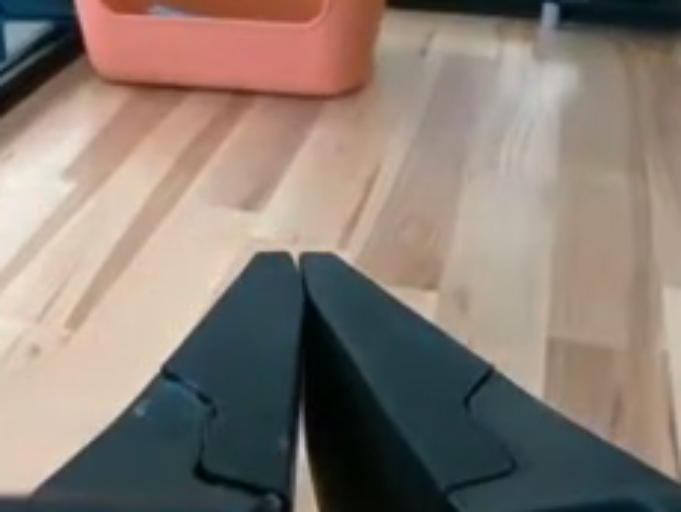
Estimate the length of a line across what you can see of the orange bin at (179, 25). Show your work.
True size: about 19.0 cm
Opposite edges: (74, 0), (384, 10)
Size in pixels = sqrt((384 - 74)^2 + (10 - 0)^2) = 310 px
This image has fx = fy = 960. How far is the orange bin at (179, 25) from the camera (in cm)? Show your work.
Distance from the camera = focal length * true size / size in pixels = 960 * 19.0 / 310 = 58.8 cm
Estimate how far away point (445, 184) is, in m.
0.484
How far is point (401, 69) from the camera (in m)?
0.629
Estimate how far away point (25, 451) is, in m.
0.326
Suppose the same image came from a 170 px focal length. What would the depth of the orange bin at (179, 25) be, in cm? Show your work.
Distance from the camera = focal length * true size / size in pixels = 170 * 19.0 / 310 = 10.4 cm
